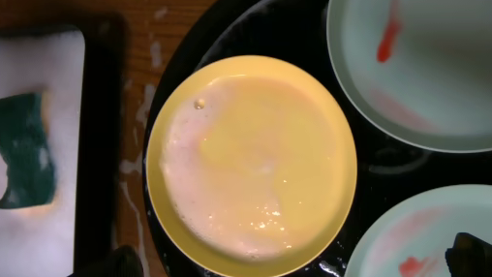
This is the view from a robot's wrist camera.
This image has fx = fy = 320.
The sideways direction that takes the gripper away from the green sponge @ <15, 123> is right.
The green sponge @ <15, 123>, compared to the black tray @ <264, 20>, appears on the left side in the image.
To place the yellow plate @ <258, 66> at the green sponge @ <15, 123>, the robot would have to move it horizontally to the left in the image.
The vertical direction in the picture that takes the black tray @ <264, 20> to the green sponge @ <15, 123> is down.
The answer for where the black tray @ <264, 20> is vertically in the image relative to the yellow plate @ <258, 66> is up.
